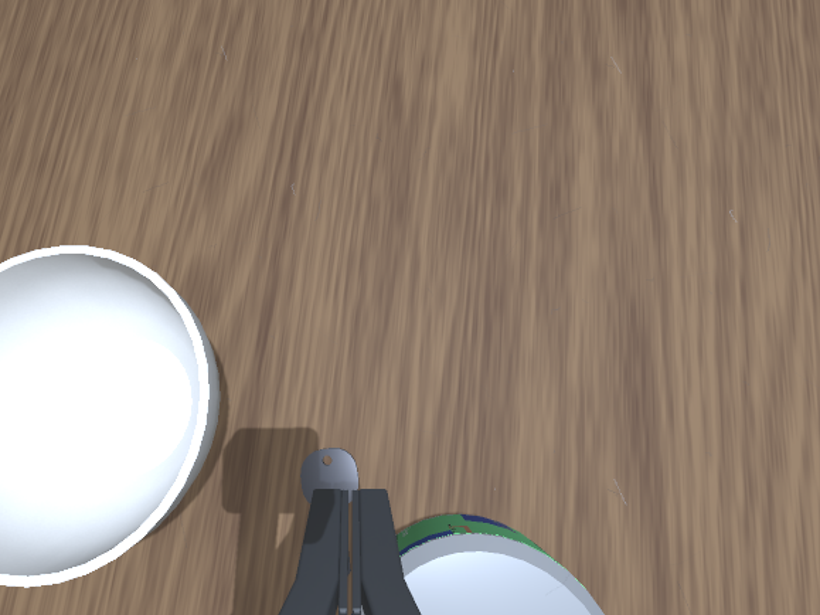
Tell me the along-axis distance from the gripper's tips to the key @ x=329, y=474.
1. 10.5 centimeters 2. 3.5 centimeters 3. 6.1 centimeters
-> 2
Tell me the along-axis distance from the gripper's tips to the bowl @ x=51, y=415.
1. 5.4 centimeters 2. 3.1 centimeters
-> 1
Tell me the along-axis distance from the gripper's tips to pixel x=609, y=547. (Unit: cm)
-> 1.4 centimeters
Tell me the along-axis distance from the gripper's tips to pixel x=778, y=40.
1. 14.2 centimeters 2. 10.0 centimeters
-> 1
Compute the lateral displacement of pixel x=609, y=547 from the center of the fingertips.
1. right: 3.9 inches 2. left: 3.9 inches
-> 1
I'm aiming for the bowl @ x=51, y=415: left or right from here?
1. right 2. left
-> 2
